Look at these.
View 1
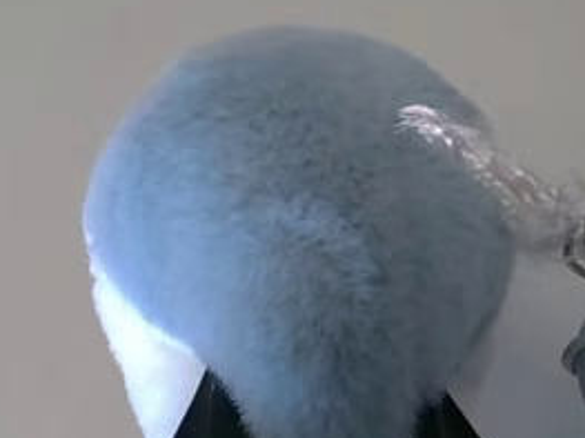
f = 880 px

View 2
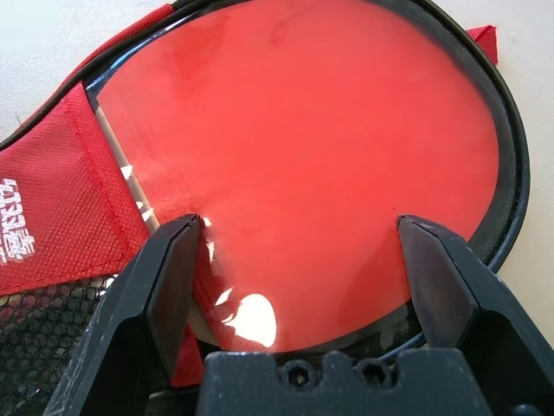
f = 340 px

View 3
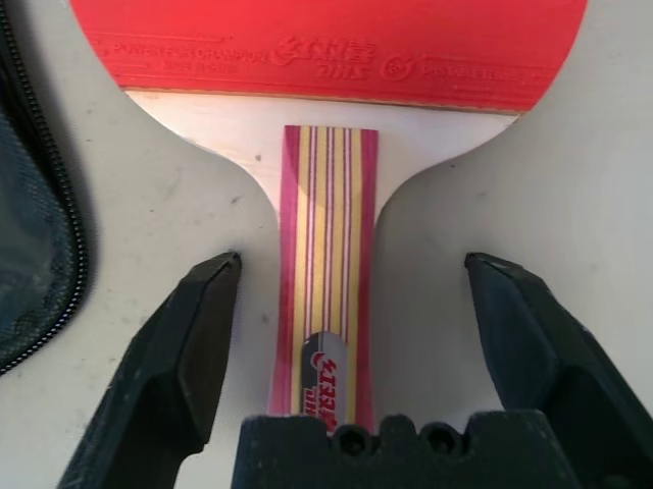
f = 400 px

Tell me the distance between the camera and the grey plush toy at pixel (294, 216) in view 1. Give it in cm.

Measured from the camera, the grey plush toy at pixel (294, 216) in view 1 is 10.1 cm away.

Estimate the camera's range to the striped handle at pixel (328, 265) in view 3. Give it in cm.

The scene depth at the striped handle at pixel (328, 265) in view 3 is 10.2 cm.

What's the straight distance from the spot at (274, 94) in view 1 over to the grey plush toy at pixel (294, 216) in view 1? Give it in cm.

Taking depth into account, the spot at (274, 94) in view 1 and the grey plush toy at pixel (294, 216) in view 1 are 1.9 cm apart.

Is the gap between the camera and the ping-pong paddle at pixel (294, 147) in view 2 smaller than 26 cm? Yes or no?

Yes

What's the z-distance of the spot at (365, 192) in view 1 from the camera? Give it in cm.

The distance between the lens and the spot at (365, 192) in view 1 is 10.5 cm.

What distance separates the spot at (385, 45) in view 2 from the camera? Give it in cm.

The spot at (385, 45) in view 2 appears at a camera distance of 15.1 cm.

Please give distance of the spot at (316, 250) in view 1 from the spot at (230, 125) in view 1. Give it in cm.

The straight-line distance between the spot at (316, 250) in view 1 and the spot at (230, 125) in view 1 is 2.1 cm.

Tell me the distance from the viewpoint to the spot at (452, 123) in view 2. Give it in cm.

The distance between the lens and the spot at (452, 123) in view 2 is 13.9 cm.

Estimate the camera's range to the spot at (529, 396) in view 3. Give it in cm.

Seen from the camera, the spot at (529, 396) in view 3 lies at a depth of 8.4 cm.

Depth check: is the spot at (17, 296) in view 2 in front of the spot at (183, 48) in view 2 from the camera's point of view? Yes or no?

Yes

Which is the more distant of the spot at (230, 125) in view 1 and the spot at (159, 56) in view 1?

Of the spot at (230, 125) in view 1 and the spot at (159, 56) in view 1, the camera is farther from the spot at (159, 56) in view 1.

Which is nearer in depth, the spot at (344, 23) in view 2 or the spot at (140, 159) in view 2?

Depth-wise, of the spot at (344, 23) in view 2 and the spot at (140, 159) in view 2, the nearer is the spot at (140, 159) in view 2.

